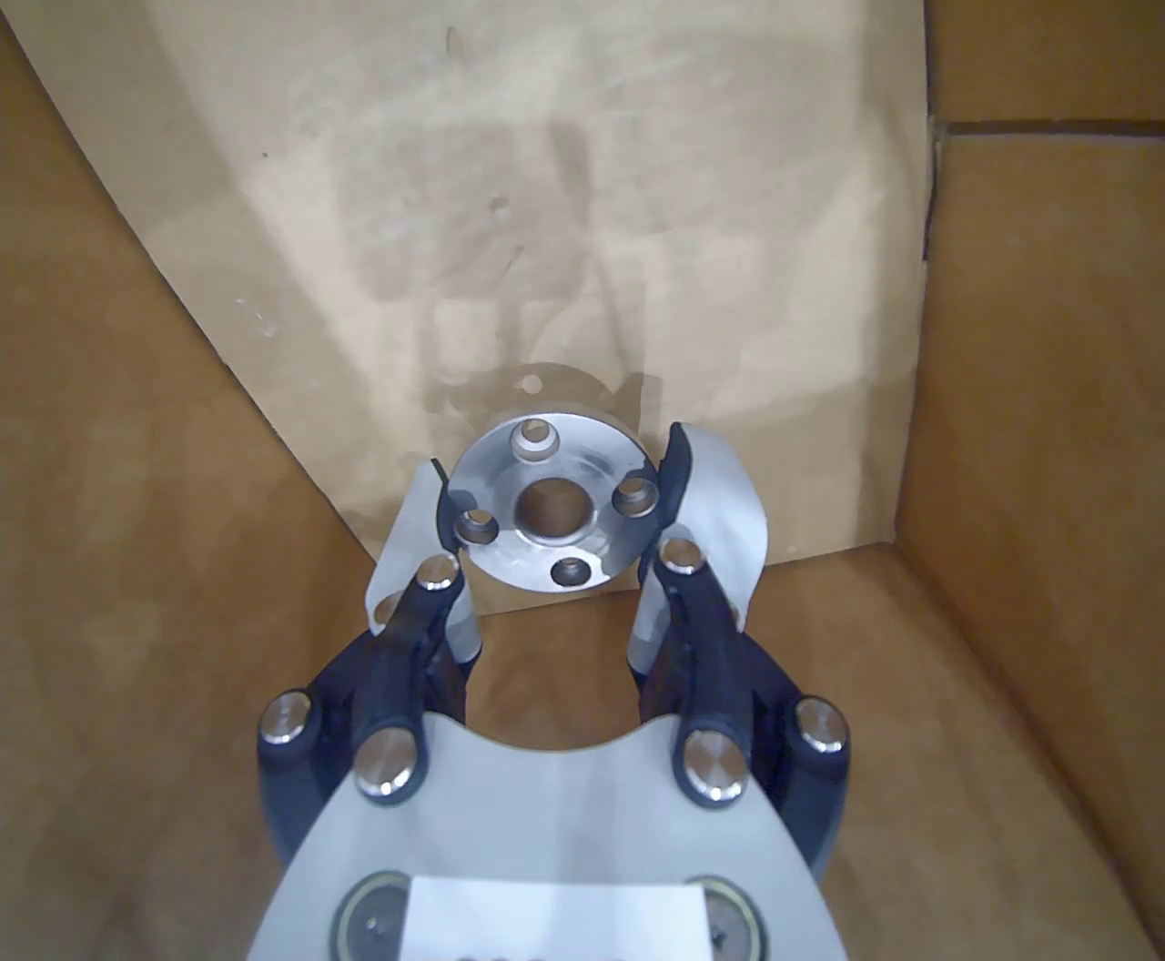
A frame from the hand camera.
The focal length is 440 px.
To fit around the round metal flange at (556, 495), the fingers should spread 5.3 cm.
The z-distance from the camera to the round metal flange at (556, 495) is 11.9 cm.
